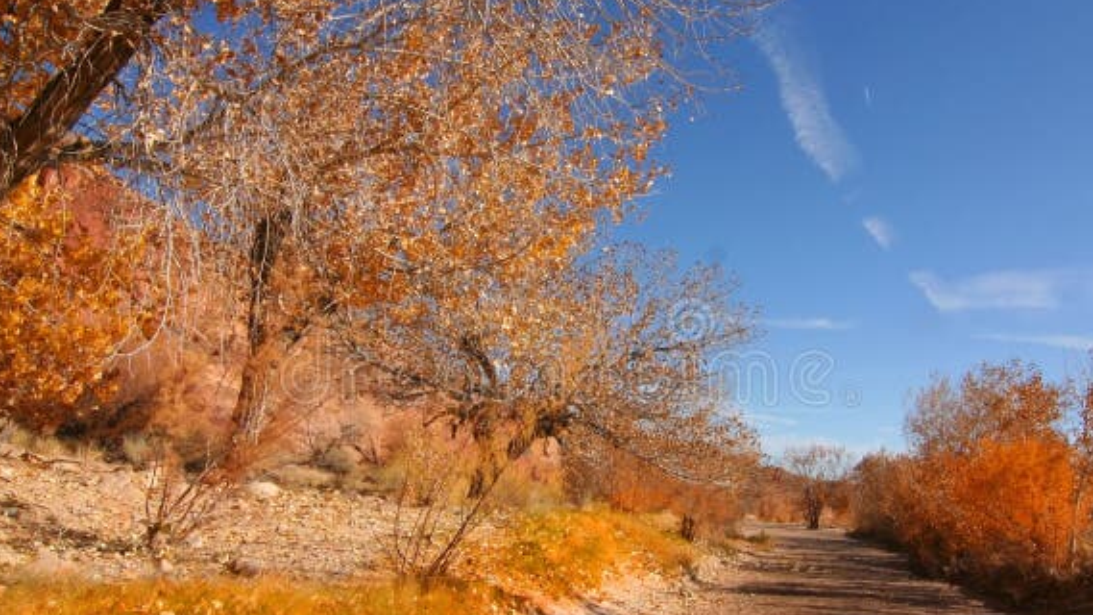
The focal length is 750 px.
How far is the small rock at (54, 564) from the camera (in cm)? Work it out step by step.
Edges: (30, 557), (77, 569)
Actual span ≈ 33.3 cm
Span in the image = √((77 − 30)² + (569 − 557)²) = 49 px
Distance from the camera = focal length × actual span / span in the image = 750 × 33.3 / 49 = 509.7 cm
